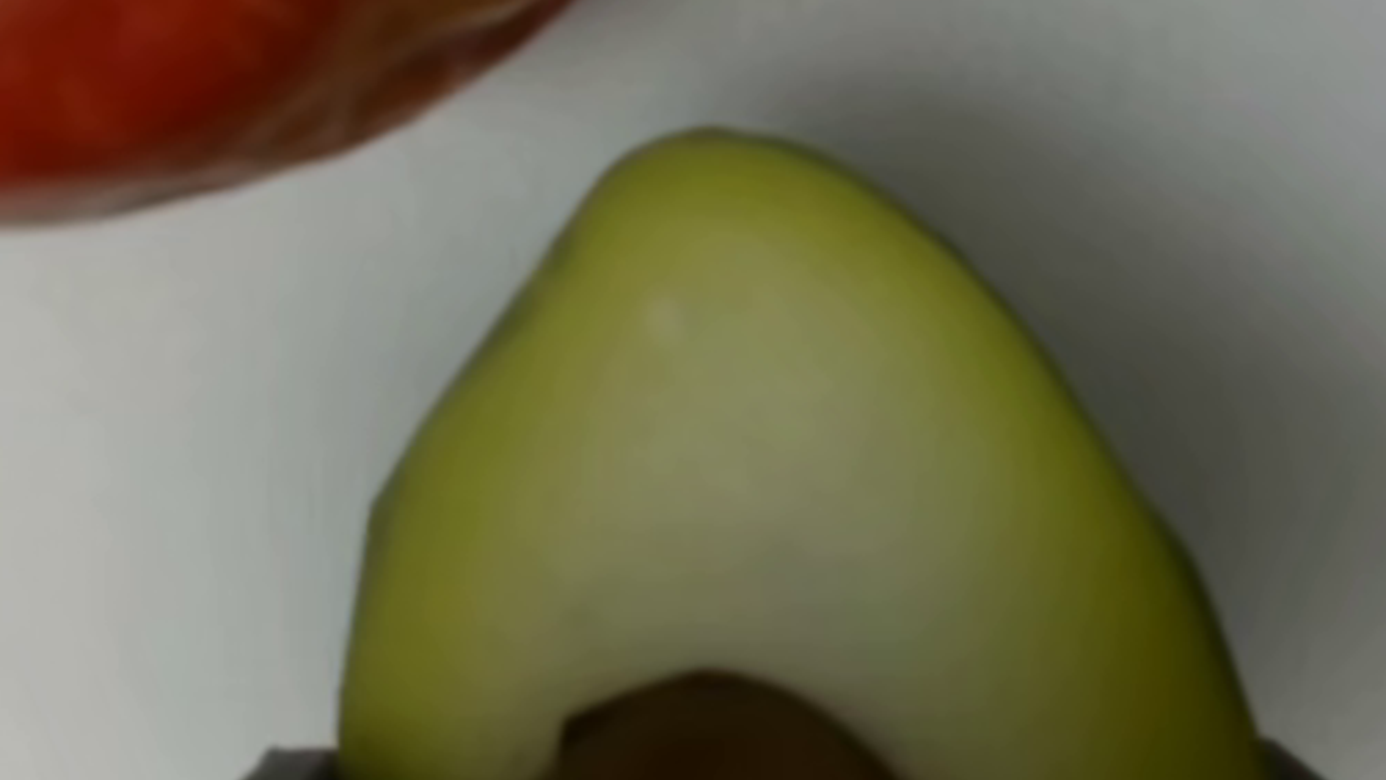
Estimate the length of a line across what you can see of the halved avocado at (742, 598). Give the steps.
Actual size ≈ 5.1 cm
Edge pixels: (362, 598), (1200, 598)
Apparent size = 1200 - 362 = 838 px
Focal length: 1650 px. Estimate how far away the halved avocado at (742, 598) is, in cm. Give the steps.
Depth = focal length * actual size / apparent size = 1650 * 5.1 / 838 = 10.0 cm
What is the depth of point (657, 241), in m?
0.10
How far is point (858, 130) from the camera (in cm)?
12.9
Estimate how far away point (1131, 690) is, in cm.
9.3
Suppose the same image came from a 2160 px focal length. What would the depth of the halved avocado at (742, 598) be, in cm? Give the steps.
Depth = focal length * actual size / apparent size = 2160 * 5.1 / 838 = 13.1 cm
